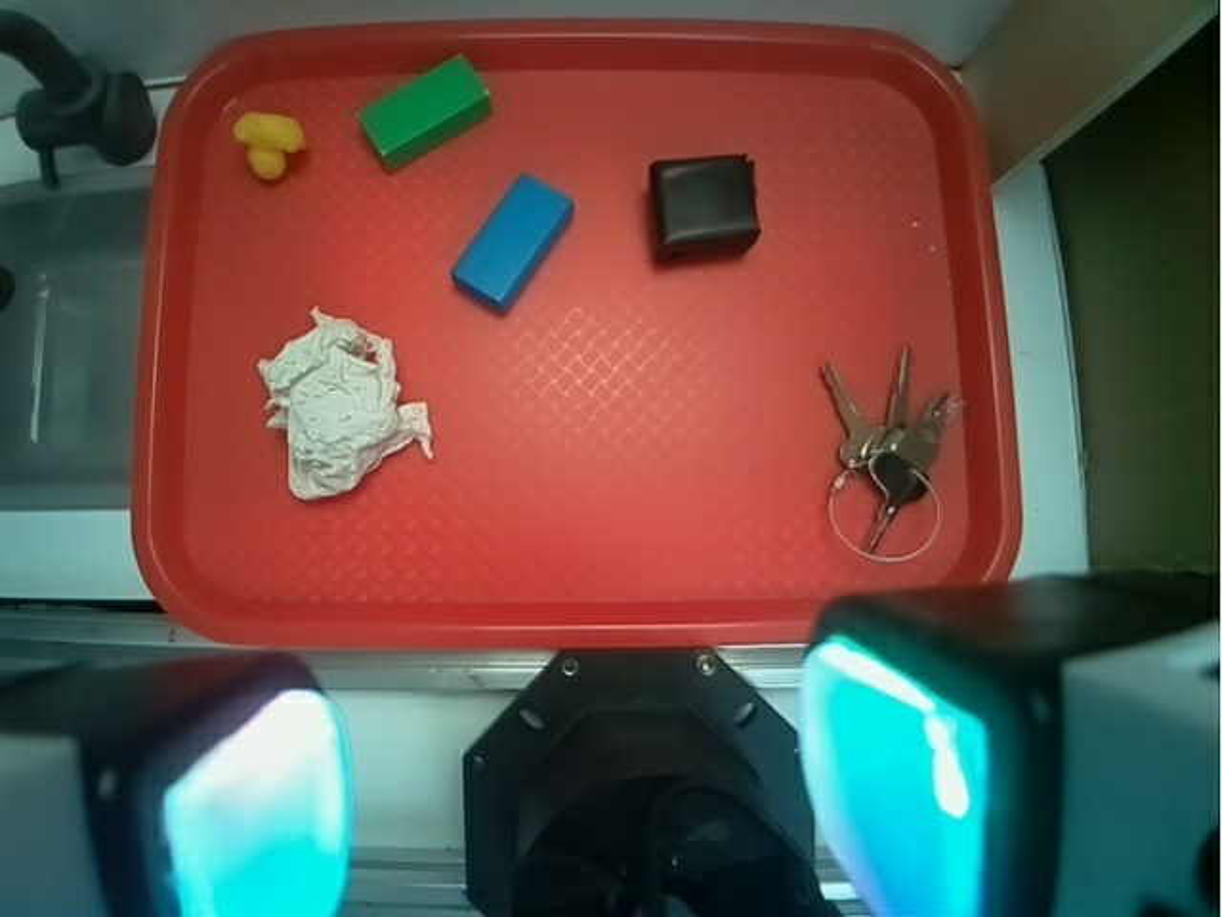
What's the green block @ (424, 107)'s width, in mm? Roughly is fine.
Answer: 33 millimeters.
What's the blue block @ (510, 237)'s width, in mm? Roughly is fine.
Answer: 32 millimeters.
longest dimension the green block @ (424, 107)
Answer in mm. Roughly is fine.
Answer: 61 millimeters.
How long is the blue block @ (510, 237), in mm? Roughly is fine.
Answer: 63 millimeters.
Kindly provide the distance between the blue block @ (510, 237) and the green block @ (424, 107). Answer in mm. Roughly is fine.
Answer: 78 millimeters.
